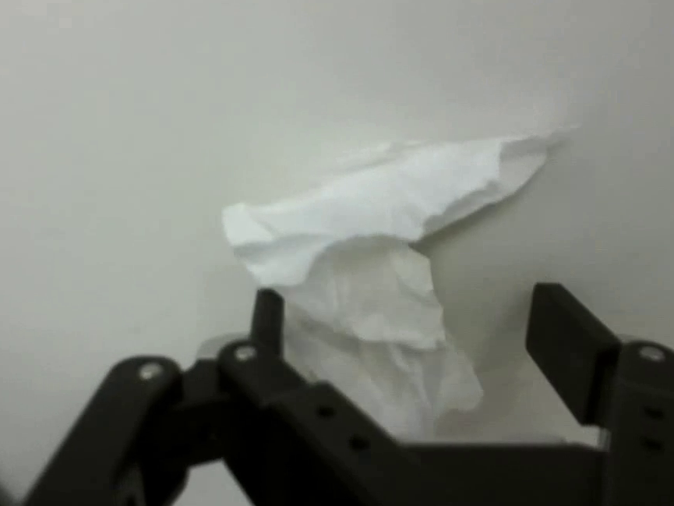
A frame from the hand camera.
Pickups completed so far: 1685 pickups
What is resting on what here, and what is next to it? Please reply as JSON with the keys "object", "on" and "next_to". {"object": "crumpled white tissue or paper", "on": "pale plain surface", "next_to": "black gripper jaws"}
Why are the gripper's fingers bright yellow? They aren't yellow; they're black.
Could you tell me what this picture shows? A crumpled white tissue or piece of paper lies on a plain pale surface, with the dark jaws of a gripper reaching in from the bottom.
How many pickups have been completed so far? 1685 pickups
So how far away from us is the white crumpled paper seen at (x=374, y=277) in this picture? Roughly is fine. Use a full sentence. From the lens, the white crumpled paper seen at (x=374, y=277) is about 16 cm away.
